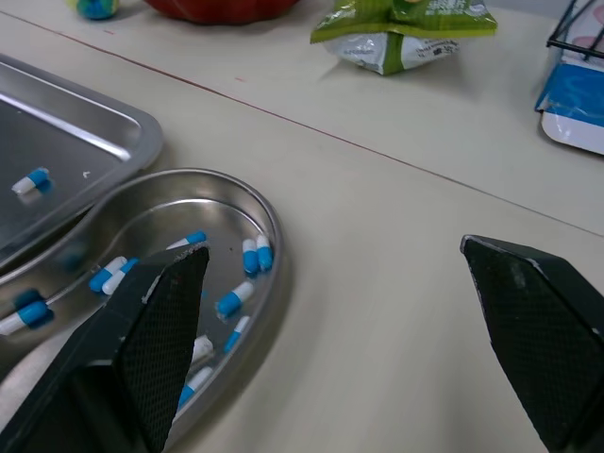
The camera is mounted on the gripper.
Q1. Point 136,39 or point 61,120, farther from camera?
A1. Point 136,39.

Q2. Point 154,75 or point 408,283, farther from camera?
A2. Point 154,75.

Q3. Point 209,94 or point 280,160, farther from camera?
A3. Point 209,94.

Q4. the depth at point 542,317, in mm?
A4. Approx. 69 mm.

